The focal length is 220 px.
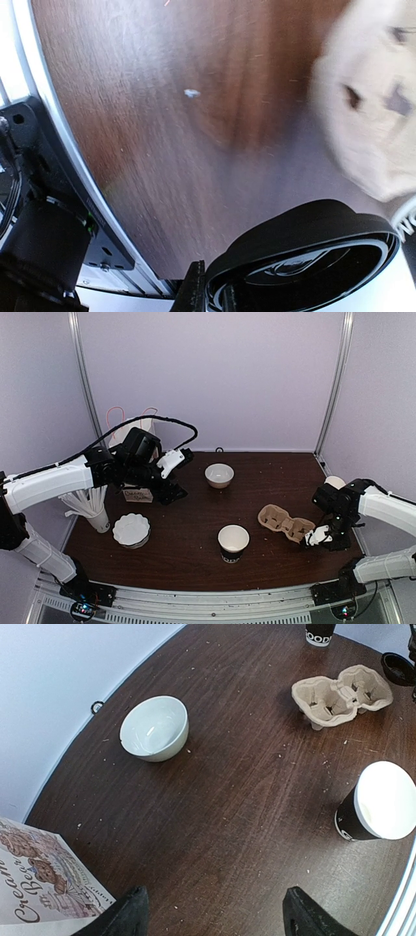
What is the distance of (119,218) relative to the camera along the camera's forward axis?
0.167 meters

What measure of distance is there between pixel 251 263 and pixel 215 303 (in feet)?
0.104

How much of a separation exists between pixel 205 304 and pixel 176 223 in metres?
0.103

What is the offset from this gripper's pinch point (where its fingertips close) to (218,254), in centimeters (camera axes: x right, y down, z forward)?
(0.6, 4.5, 11.2)

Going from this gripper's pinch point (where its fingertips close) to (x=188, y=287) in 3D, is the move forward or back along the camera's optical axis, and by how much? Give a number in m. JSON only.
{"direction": "back", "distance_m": 0.022}

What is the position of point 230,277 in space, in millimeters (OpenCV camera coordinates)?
(7, 44, 70)

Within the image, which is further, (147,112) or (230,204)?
(230,204)

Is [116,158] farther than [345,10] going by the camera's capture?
Yes

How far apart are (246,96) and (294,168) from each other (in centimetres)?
6.1

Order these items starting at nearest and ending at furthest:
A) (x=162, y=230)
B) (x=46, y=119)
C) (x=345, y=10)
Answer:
(x=345, y=10) < (x=46, y=119) < (x=162, y=230)

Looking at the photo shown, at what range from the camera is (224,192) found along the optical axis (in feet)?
0.488

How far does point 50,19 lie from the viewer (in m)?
0.075

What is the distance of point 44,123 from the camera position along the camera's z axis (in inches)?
4.21

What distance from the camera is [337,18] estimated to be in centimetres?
8.1

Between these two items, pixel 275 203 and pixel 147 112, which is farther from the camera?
pixel 275 203

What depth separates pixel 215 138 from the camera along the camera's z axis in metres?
0.122

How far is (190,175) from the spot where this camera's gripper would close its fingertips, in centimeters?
6.4

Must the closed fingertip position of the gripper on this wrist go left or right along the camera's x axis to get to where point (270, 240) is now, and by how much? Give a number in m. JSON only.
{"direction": "right", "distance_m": 0.017}

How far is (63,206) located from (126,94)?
97 millimetres

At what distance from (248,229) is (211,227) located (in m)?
0.031

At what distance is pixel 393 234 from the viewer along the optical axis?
0.203ft

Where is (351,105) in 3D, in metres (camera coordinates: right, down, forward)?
(0.078, -0.027, 0.103)

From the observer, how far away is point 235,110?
4.43 inches

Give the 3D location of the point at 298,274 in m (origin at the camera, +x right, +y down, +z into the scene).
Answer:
(0.048, 0.066, 0.103)

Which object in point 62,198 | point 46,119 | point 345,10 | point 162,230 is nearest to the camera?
point 345,10

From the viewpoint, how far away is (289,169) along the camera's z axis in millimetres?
138

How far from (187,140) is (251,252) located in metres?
0.075
